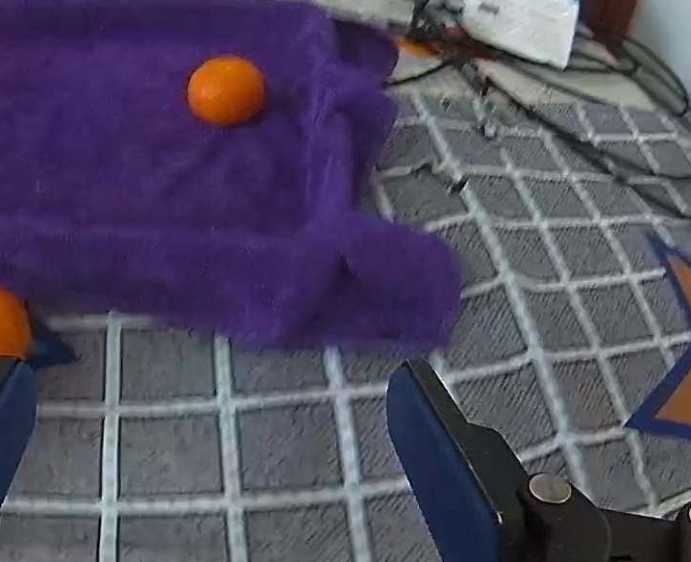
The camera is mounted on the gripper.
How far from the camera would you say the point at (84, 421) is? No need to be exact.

The distance from the camera to the point at (84, 421) is 20 cm.

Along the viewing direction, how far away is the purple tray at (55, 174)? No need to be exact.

The camera sees the purple tray at (55, 174) at a depth of 26 cm.

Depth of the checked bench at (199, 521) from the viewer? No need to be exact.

From where the picture was taken, the checked bench at (199, 521) is about 19 cm away.

